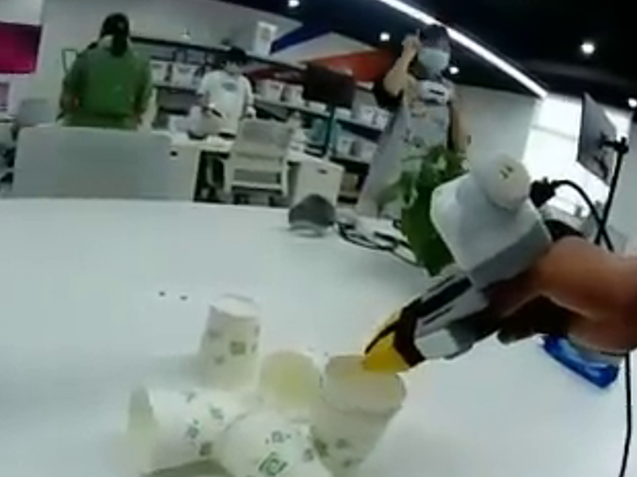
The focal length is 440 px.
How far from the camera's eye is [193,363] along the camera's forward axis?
0.470 meters

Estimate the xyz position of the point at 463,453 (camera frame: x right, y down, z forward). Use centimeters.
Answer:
(17.1, 23.2, 42.3)

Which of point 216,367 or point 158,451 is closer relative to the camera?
point 158,451

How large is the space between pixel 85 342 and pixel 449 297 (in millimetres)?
403

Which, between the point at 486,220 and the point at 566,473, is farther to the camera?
the point at 566,473

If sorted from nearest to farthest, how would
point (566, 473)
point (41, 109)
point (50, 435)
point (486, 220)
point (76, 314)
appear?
1. point (486, 220)
2. point (50, 435)
3. point (566, 473)
4. point (76, 314)
5. point (41, 109)

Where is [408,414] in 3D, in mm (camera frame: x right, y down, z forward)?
(112, 204, 476)

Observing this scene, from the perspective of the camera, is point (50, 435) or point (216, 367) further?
point (216, 367)

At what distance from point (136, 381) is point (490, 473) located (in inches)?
15.78

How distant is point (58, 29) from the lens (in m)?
3.675

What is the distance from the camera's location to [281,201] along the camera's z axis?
10.892 feet

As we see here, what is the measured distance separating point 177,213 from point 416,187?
1.942 ft

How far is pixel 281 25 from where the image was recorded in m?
5.460

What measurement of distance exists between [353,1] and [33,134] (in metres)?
5.148

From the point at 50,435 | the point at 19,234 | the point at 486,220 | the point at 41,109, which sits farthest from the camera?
the point at 41,109

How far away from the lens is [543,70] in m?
5.026

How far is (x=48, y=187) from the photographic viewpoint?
0.962 metres

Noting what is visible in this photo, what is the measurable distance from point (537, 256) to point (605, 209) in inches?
86.81

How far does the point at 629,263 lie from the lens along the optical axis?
9.00 inches

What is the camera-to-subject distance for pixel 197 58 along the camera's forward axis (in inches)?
184.40

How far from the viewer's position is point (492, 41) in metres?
4.837

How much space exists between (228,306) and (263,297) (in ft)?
0.815

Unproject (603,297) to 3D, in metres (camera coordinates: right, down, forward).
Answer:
(0.186, 0.030, 0.234)
